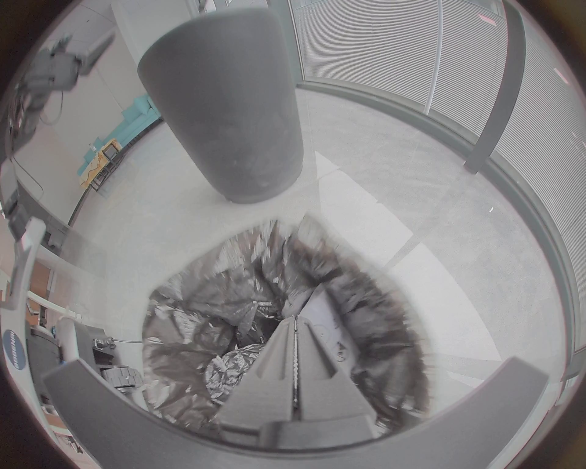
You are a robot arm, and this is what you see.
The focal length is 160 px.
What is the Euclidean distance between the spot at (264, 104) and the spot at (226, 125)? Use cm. About 7.8 centimetres.
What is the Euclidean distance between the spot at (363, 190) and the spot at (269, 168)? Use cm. About 25.8 centimetres.
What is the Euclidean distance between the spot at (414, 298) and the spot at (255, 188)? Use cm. About 43.8 centimetres.
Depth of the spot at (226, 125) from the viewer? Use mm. About 238 millimetres.
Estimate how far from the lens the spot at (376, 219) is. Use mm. About 361 millimetres.
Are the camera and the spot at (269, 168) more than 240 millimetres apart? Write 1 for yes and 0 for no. 1
